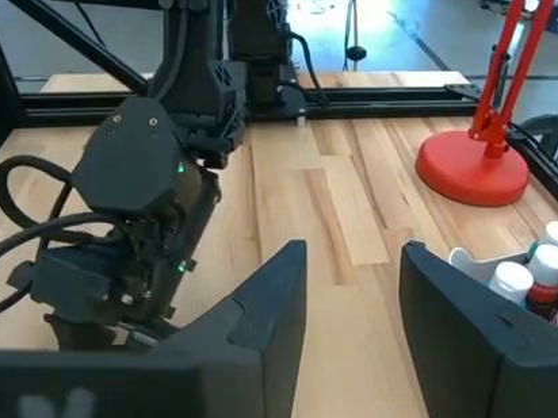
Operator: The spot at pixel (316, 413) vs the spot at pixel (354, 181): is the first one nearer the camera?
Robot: Yes.
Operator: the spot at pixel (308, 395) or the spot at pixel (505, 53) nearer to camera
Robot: The spot at pixel (308, 395).
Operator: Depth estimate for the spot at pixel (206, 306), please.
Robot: 0.417 m.
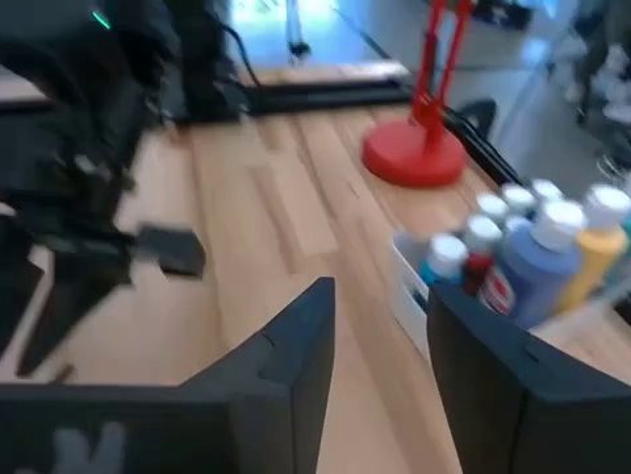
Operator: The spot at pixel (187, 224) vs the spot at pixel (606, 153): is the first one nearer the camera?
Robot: Yes.
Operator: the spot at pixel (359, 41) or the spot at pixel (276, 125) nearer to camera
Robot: The spot at pixel (276, 125).
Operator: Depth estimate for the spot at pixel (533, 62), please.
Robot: 3.290 m.
